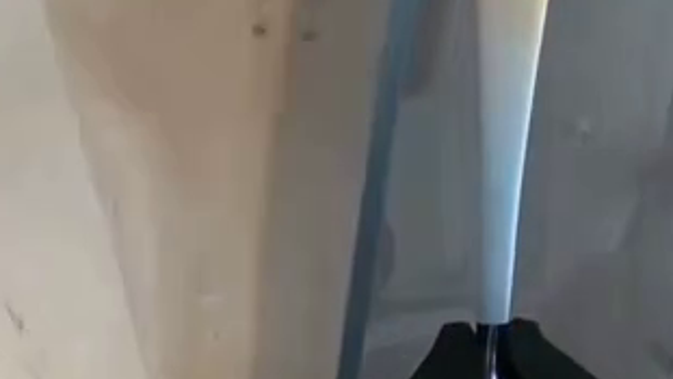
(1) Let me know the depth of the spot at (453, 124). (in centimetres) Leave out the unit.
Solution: 15.0
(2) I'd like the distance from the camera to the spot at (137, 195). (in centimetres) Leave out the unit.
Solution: 14.1
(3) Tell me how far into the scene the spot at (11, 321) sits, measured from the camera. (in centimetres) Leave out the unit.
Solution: 14.6
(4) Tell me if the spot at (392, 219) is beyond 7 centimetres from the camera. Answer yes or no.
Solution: Yes.
